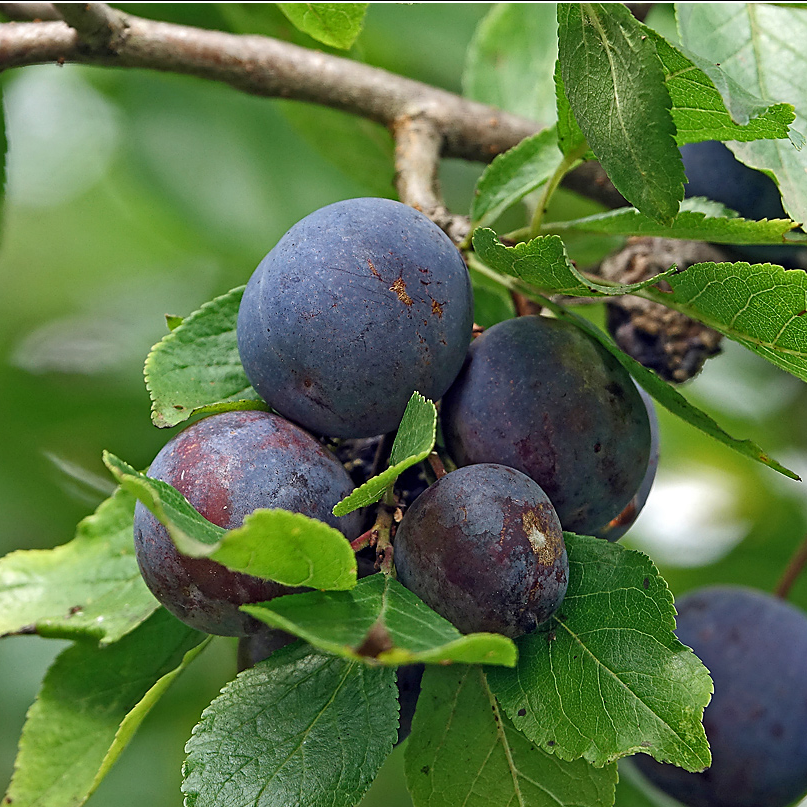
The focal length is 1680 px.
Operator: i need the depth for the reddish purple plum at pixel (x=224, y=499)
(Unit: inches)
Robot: 7.7
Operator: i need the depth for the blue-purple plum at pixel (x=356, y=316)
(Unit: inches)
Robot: 7.9
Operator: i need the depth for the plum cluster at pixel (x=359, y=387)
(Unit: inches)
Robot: 7.9
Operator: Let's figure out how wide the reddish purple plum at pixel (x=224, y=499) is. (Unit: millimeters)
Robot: 26
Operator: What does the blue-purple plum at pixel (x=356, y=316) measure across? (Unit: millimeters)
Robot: 27
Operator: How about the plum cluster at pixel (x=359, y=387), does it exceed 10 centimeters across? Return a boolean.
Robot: false
